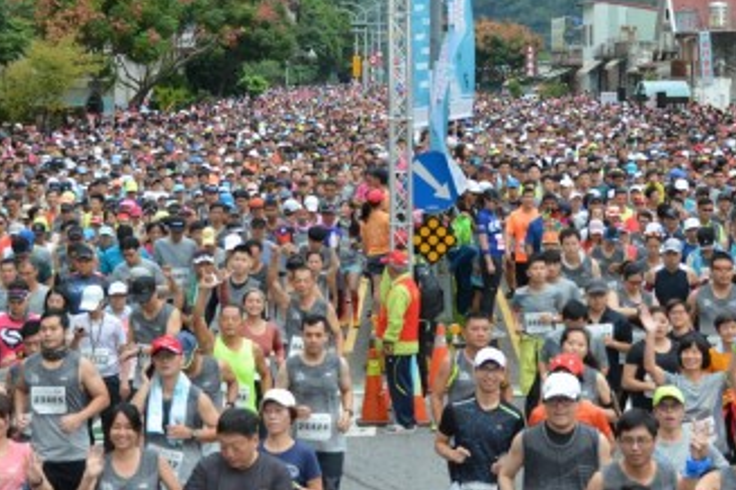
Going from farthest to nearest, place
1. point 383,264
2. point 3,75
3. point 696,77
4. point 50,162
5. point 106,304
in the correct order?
point 696,77, point 3,75, point 50,162, point 383,264, point 106,304

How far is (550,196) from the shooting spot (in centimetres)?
1756

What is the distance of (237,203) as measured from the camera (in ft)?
64.9

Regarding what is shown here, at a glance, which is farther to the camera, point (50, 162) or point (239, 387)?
point (50, 162)

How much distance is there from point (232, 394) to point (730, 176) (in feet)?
50.7

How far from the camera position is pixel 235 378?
10077 millimetres

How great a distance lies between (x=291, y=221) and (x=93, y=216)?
228 cm

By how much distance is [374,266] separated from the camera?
16.7m

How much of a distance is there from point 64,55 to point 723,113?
73.6 feet

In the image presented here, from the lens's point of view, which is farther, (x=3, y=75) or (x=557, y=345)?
(x=3, y=75)

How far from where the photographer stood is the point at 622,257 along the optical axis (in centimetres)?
1399

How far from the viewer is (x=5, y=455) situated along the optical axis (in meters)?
7.83

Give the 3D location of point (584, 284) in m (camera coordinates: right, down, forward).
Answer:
(1.79, 0.32, 13.18)

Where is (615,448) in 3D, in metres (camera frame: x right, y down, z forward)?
(1.20, 0.99, 7.79)

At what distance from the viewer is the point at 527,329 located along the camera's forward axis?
12.0 metres

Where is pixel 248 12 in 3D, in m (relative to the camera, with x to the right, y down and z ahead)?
(-4.57, -8.93, 60.77)

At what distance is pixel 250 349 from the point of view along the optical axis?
1024cm

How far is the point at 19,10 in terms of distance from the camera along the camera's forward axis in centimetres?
4178

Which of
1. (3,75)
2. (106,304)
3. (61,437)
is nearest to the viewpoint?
(61,437)

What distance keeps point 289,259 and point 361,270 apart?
5.90 feet

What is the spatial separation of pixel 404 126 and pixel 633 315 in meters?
3.65

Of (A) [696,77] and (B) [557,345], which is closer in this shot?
(B) [557,345]

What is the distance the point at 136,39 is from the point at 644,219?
3597 centimetres
